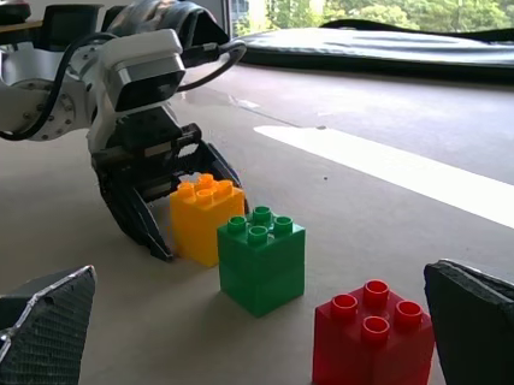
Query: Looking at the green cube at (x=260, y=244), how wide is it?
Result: 0.042 meters
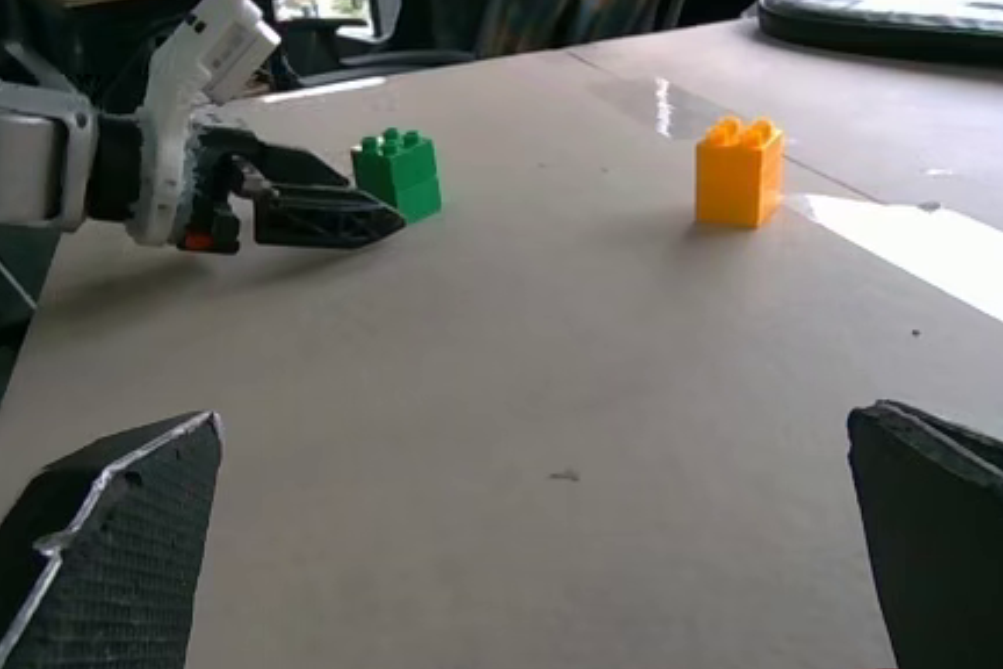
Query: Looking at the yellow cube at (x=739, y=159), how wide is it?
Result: 0.039 meters
